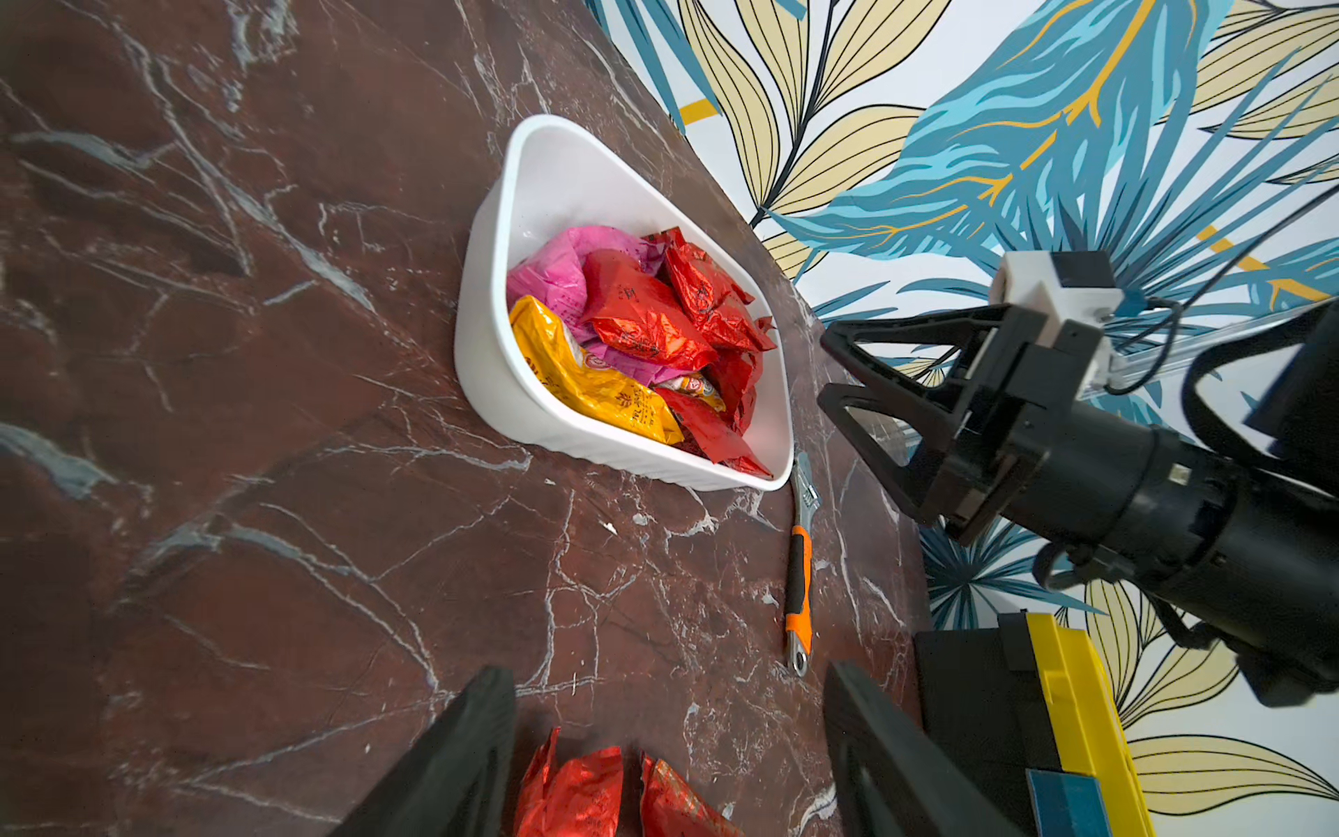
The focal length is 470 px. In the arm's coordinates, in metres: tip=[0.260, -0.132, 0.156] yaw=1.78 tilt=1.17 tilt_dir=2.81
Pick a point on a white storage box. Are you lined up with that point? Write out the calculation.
White storage box: pixel (493, 349)
Spot straight below the gripper: (375, 669)
Gap right in the picture ≈ -0.002 m
Gap up in the picture ≈ 0.111 m
Picture right, in the arm's axes = (cos(yaw), sin(yaw)) = (cos(1.78), sin(1.78)) = (-0.208, 0.978)
Picture up, in the arm's axes = (-sin(yaw), cos(yaw)) = (-0.978, -0.208)
Move = gap right * picture right + gap up * picture up = -0.002 * (-0.208, 0.978) + 0.111 * (-0.978, -0.208) = (-0.108, -0.025) m
New position = tip + move = (0.260, -0.132) + (-0.108, -0.025) = (0.152, -0.157) m
Length of the move = sqrt((-0.108)^2 + (-0.025)^2) = 0.111 m
Lined up (within 0.02 m)? 0.111 >= 0.02, so no
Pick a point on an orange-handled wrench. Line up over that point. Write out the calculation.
Orange-handled wrench: pixel (798, 579)
Spot straight below the gripper: (375, 669)
Gap right in the picture ≈ 0.324 m
Gap up in the picture ≈ 0.060 m
Picture right, in the arm's axes = (cos(yaw), sin(yaw)) = (cos(1.78), sin(1.78)) = (-0.208, 0.978)
Picture up, in the arm's axes = (-sin(yaw), cos(yaw)) = (-0.978, -0.208)
Move = gap right * picture right + gap up * picture up = 0.324 * (-0.208, 0.978) + 0.060 * (-0.978, -0.208) = (-0.126, 0.304) m
New position = tip + move = (0.260, -0.132) + (-0.126, 0.304) = (0.134, 0.172) m
Length of the move = sqrt((-0.126)^2 + 0.304^2) = 0.329 m
Lined up before the move (within 0.02 m)? 0.329 >= 0.02, so no
